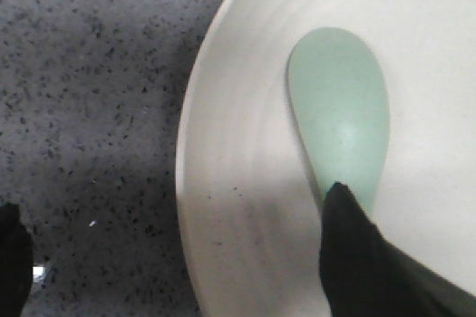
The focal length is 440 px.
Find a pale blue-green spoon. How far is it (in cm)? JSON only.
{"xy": [337, 92], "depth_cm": 16.4}
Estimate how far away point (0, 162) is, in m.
0.167
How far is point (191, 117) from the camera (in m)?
0.146
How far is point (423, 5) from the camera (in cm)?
18.1
